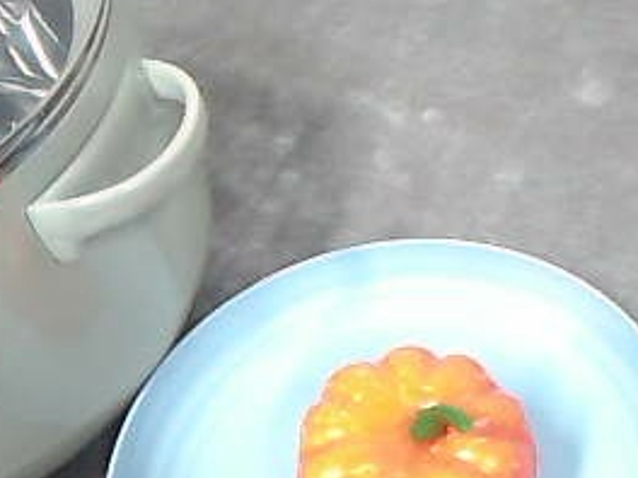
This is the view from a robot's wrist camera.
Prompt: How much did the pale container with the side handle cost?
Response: I can't tell its price from a photo.

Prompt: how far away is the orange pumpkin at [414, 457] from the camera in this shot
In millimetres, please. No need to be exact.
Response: The camera is separated from the orange pumpkin at [414, 457] by 323 mm.

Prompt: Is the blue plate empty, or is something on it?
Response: It isn't empty; an orange, pumpkin-shaped object is on it.

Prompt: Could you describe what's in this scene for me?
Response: A light blue plate holds a shiny orange, pumpkin-shaped object with a bit of green on top. To its left is part of a pale, rounded container with a handle on its side and something shiny and silvery at its top. Both rest on a mottled grey surface.

